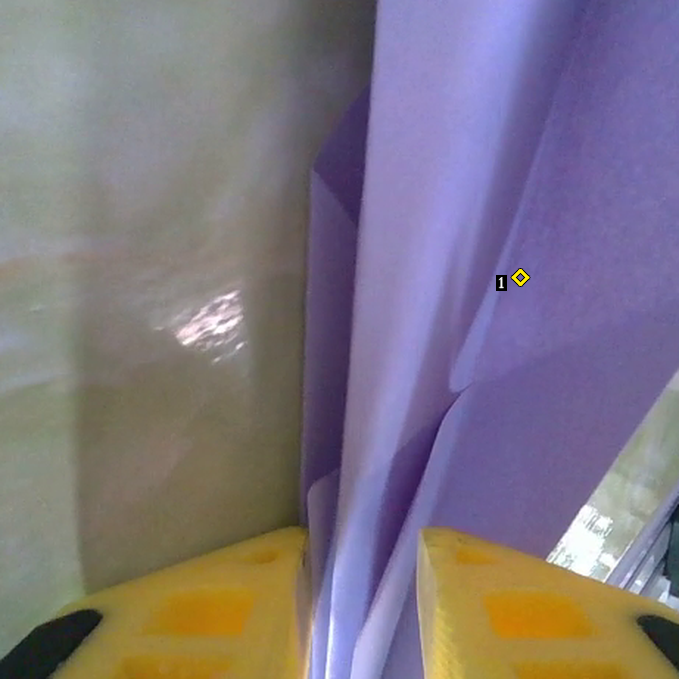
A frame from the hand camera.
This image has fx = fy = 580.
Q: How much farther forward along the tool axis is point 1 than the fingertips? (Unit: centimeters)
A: Approx. 3.1 centimeters.
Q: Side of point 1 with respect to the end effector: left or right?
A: Right.
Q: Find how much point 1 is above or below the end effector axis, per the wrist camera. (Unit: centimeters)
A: Up 3.0 centimeters.
